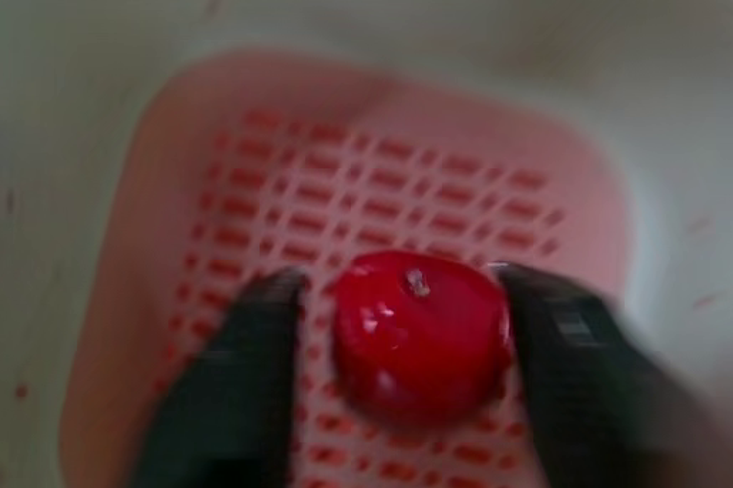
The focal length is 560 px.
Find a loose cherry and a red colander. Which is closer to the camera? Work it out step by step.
Loose cherry: at (424, 338), depth ≈ 8.3 cm
Red colander: at (365, 166), depth ≈ 13.6 cm
Depths: 8.3 < 13.6
Closer to the camera: loose cherry
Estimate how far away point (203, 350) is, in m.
0.070
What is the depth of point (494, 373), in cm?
8.8
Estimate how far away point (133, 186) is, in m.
0.135
